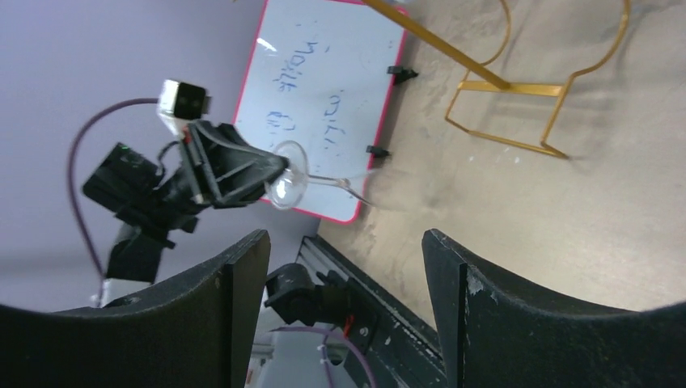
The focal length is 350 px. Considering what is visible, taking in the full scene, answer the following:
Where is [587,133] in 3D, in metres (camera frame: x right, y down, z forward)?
(0.232, -0.065, 0.340)

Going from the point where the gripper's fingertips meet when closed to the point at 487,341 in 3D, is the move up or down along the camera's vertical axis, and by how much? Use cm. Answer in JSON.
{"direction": "down", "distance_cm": 1.8}

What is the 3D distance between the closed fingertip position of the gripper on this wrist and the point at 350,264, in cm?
53.2

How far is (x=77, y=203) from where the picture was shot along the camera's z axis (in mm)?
673

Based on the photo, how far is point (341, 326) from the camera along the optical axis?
606 millimetres

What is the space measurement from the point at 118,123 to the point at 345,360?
61.9cm

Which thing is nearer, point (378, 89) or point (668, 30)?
point (668, 30)

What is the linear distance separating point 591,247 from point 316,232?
0.67m

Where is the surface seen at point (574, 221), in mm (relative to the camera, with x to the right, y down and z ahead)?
(213, 20, 330)

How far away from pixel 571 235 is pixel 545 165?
82 millimetres

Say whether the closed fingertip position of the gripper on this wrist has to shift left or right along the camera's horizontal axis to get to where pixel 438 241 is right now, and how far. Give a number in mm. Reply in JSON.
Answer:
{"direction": "right", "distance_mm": 34}

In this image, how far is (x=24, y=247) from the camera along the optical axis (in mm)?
655

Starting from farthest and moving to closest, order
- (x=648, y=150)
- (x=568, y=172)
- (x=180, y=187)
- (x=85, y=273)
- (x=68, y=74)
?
(x=85, y=273) > (x=68, y=74) > (x=180, y=187) > (x=568, y=172) > (x=648, y=150)

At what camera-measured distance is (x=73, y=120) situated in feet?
2.12

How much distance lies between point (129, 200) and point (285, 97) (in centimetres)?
37.3

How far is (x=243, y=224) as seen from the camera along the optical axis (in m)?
0.82

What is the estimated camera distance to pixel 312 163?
0.67 meters

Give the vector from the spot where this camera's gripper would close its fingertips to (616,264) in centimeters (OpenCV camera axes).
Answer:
(22.6, 4.0, 14.2)

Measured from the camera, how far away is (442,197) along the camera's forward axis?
49.8 cm

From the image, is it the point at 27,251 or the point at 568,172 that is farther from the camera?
the point at 27,251

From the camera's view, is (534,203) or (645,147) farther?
(534,203)

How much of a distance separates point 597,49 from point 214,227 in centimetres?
74.0

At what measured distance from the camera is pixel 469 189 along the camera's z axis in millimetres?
458

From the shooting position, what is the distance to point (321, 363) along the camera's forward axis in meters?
0.65

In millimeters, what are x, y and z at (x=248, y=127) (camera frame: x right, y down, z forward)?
(-202, -145, 702)

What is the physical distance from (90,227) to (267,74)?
46.4cm

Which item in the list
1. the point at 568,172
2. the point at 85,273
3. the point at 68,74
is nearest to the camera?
the point at 568,172
